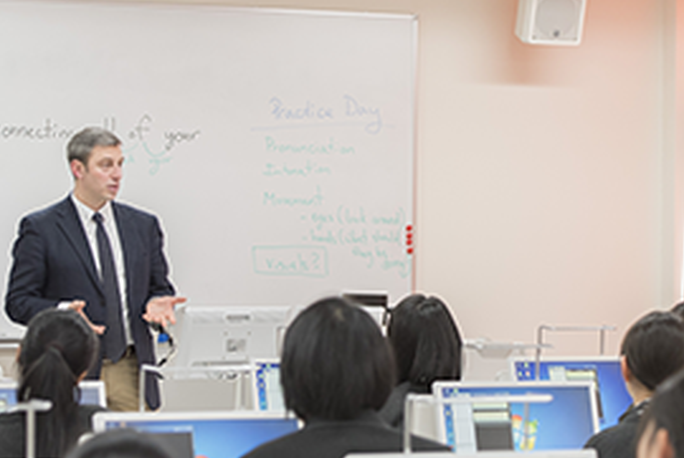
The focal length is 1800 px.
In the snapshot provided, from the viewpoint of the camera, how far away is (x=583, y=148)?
1016 cm

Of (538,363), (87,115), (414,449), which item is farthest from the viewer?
(87,115)

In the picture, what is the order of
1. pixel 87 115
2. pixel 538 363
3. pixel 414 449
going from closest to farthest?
1. pixel 414 449
2. pixel 538 363
3. pixel 87 115

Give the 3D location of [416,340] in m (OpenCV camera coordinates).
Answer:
(0.21, 0.31, 5.06)

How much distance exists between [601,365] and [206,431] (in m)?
2.30

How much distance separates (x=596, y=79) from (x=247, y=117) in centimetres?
209

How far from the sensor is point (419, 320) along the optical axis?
5063mm

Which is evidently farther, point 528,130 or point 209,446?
point 528,130

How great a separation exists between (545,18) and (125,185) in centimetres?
243

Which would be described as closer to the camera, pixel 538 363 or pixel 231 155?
pixel 538 363

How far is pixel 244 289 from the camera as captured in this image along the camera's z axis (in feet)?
31.2

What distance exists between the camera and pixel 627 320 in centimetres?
1029

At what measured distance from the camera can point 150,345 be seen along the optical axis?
20.8ft

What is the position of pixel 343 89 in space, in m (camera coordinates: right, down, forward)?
(0.01, -0.74, 9.62)

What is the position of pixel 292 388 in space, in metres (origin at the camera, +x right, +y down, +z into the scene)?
(-0.09, 0.30, 3.39)

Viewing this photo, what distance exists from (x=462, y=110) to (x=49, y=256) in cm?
406

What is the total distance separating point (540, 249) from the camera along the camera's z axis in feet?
33.0

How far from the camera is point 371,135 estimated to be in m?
9.66

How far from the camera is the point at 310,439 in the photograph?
11.0 feet

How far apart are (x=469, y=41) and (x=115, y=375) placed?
4247mm

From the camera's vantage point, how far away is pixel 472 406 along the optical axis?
15.4 feet

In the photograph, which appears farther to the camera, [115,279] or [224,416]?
[115,279]

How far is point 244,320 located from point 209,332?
15cm
